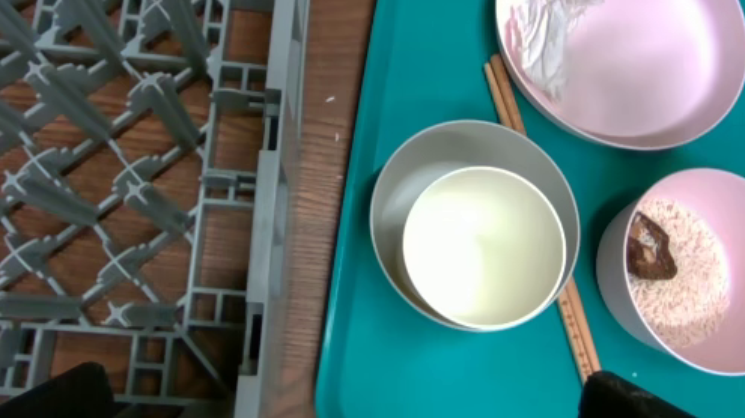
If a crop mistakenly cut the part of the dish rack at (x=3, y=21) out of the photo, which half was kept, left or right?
right

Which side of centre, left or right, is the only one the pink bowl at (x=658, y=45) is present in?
right

